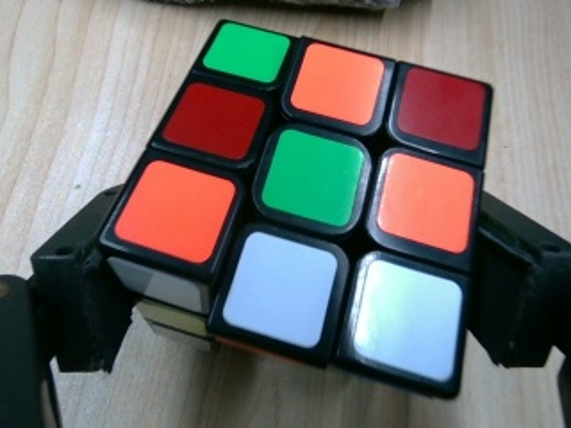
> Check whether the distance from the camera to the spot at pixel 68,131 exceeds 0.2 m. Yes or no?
No.
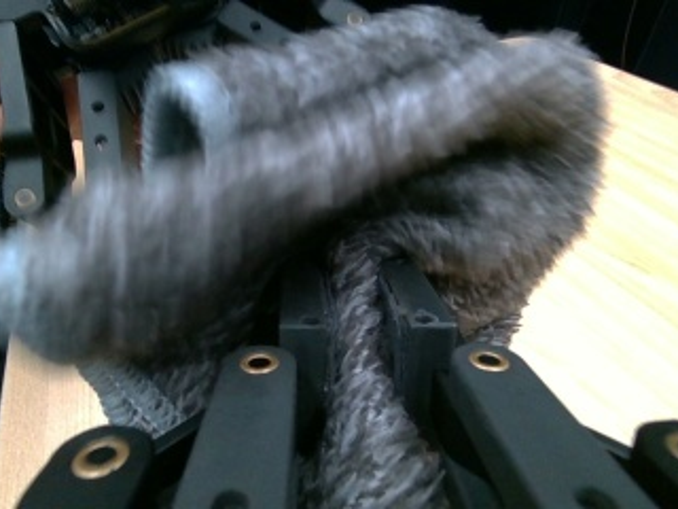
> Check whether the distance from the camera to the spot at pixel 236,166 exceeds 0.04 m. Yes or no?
Yes.
